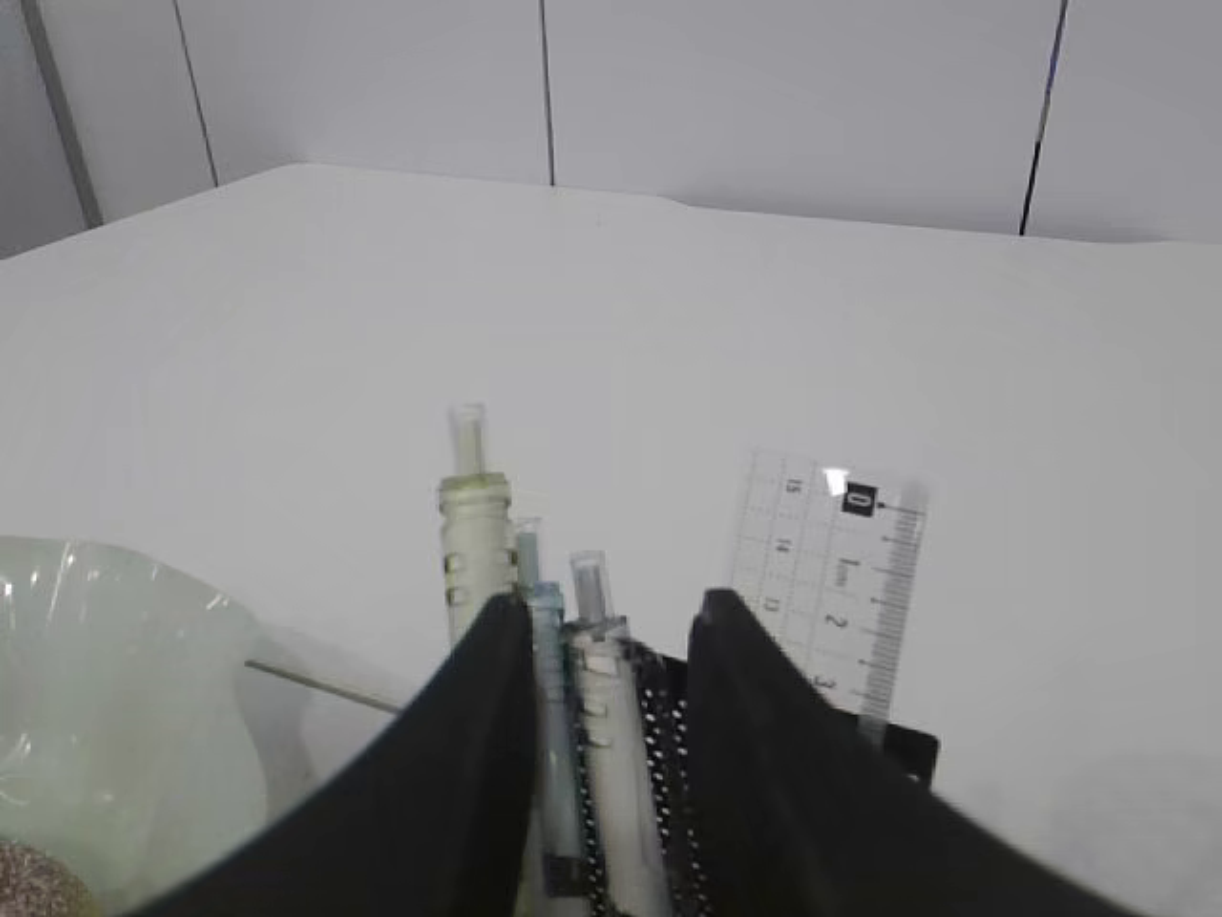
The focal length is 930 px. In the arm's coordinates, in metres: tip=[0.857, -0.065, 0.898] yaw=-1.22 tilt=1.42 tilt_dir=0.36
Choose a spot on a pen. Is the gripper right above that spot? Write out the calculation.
Pen: at (617, 738)
Spot straight below the gripper: (611, 859)
Error right in the image ≈ 0.002 m
Error up in the image ≈ 0.013 m
Image right, in the arm's axes = (cos(yaw), sin(yaw)) = (cos(-1.22), sin(-1.22)) = (0.344, -0.939)
Image up, in the arm's axes = (-sin(yaw), cos(yaw)) = (0.939, 0.344)
Move = error right × image right + error up × image up = 0.002 × (0.344, -0.939) + 0.013 × (0.939, 0.344) = (0.013, 0.003) m
Goal = tip + move = (0.857, -0.065) + (0.013, 0.003) = (0.870, -0.062) m
Distance to move = √(0.013² + 0.003²) = 0.013 m
Lined up (within 0.02 m)? 0.013 < 0.02, so yes
